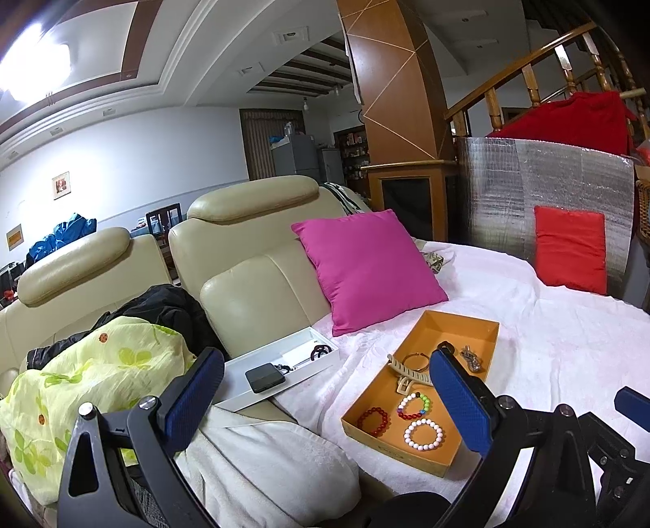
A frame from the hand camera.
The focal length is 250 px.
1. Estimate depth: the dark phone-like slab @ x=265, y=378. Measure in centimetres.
48.0 cm
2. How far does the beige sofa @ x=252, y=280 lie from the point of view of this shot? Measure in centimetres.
68.3 cm
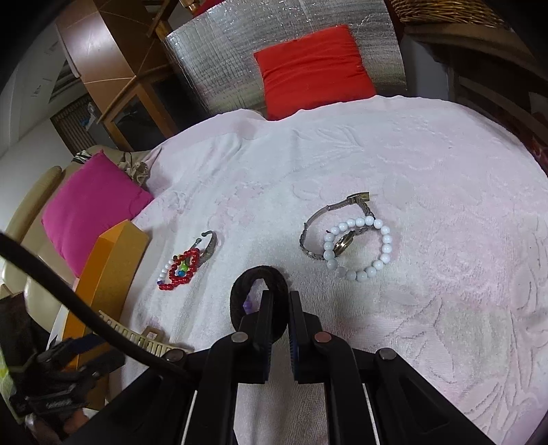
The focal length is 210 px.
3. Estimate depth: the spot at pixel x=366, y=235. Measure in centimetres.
19.2 cm
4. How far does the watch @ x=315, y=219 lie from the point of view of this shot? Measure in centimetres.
22.9 cm
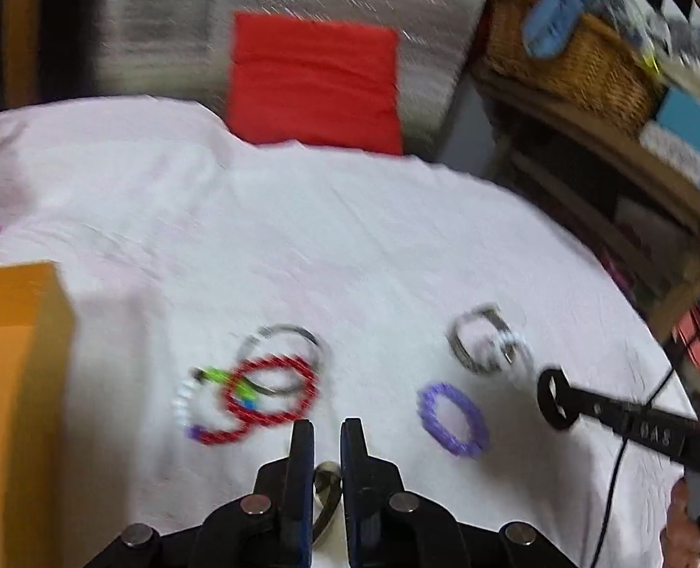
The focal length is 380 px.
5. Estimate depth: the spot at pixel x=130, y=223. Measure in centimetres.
36.7 cm
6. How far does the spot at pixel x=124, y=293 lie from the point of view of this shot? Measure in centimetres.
27.8 cm
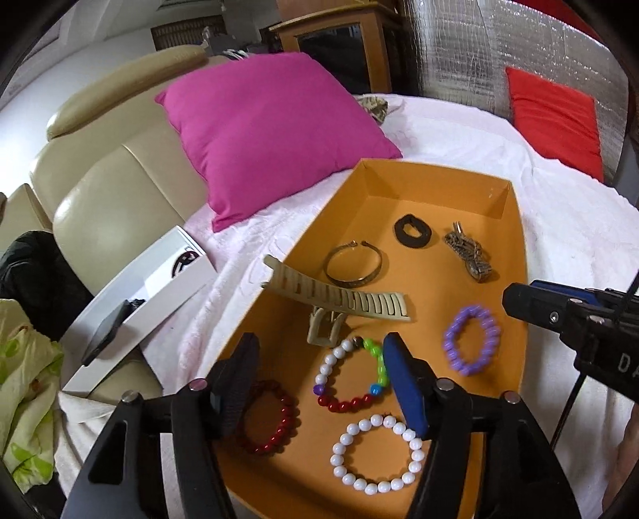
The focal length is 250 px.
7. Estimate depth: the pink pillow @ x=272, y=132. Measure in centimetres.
33.0 cm
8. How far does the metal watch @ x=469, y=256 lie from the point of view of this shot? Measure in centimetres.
21.5 cm
